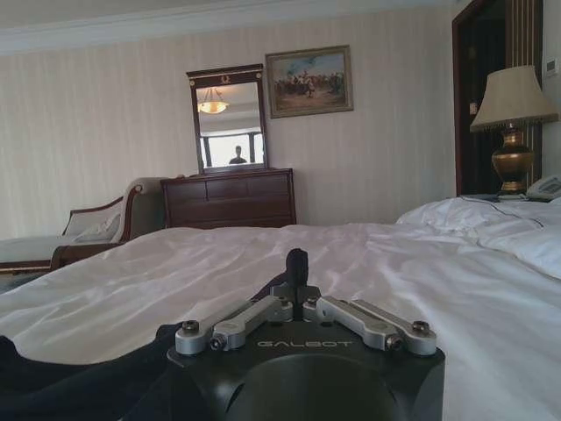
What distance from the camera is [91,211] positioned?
3483 mm

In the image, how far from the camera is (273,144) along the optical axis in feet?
11.194

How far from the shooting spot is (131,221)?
2.845 meters

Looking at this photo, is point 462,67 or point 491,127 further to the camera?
point 462,67

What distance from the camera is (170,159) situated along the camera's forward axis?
3.496 m

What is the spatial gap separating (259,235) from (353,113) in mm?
2426

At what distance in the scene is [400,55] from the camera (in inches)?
126.87

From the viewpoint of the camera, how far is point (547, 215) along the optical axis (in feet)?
3.205

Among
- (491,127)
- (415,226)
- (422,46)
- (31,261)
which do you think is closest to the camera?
(415,226)

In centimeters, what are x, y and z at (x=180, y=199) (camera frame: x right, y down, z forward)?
(-85.7, -12.3, 304.5)

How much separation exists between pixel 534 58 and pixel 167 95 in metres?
2.986

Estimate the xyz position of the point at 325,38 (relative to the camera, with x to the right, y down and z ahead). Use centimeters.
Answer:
(46.1, -166.7, 325.3)

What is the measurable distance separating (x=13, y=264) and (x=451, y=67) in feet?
14.039

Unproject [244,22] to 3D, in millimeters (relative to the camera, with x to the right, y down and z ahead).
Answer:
(-308, -1834, 3279)

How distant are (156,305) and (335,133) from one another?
9.882 feet

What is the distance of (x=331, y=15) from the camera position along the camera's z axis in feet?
10.571

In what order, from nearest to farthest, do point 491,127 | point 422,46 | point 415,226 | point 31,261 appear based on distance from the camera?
point 415,226 < point 491,127 < point 31,261 < point 422,46

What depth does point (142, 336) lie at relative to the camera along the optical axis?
50.8cm

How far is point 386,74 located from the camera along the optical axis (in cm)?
325.3

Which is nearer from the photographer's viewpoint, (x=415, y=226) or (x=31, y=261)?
(x=415, y=226)

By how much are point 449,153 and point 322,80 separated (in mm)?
1409

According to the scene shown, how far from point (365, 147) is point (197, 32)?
1984 millimetres
